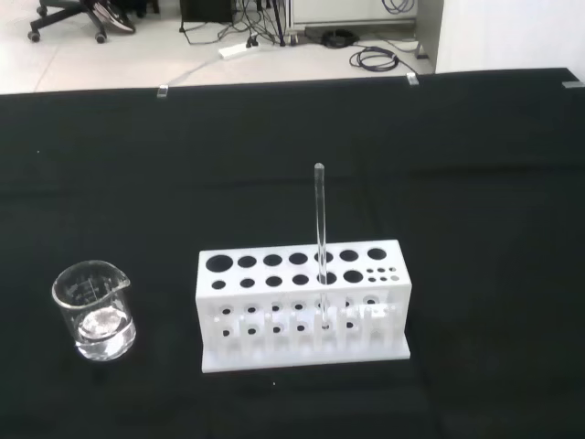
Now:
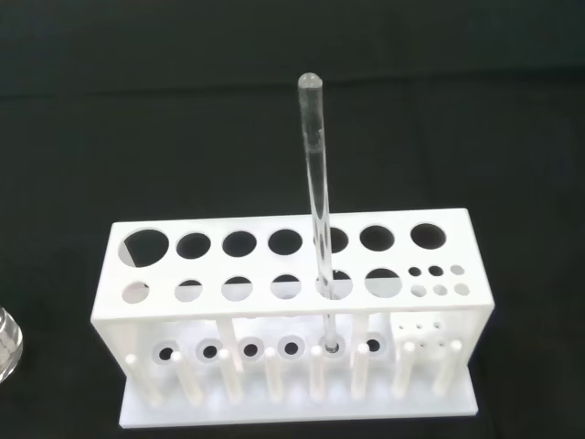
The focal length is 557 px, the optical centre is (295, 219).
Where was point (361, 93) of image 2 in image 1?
[335, 184]
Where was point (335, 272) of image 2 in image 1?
[327, 272]
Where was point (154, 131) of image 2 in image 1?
[202, 208]
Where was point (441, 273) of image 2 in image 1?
[383, 271]
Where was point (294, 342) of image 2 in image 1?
[302, 325]
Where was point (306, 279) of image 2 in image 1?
[311, 276]
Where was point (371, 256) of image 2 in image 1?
[346, 264]
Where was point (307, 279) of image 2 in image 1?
[312, 276]
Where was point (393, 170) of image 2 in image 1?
[357, 229]
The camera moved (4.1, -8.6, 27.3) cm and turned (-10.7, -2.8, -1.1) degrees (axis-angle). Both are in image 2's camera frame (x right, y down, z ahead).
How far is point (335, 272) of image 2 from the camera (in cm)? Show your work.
In image 1: (327, 272)
Lens distortion: small
With the camera's turn undone = (327, 272) rotated by (10.7, 2.8, 1.1) degrees = (354, 169)
Parallax in y = 169 - 272 = -103 px
Pixels from centre = 169 - 219 = -50 px
Depth = (focal length * move down - pixels from centre * move ahead) / parallax = (557 * (-8.6) - (-50) * 27.3) / (-103) = (-4790.2 - (-1365)) / (-103) = -3425.2 / (-103) = 33.3 cm
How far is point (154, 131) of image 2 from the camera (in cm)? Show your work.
In image 1: (202, 208)
Lens distortion: small
With the camera's turn undone = (202, 208) rotated by (10.7, 2.8, 1.1) degrees = (229, 101)
Parallax in x = 229 - 154 = 75 px
Pixels from centre = 229 - 295 = -66 px
Depth = (focal length * move right - pixels from centre * move ahead) / parallax = (557 * 4.1 - (-66) * 27.3) / 75 = (2283.7 - (-1801.8)) / 75 = 4085.5 / 75 = 54.5 cm
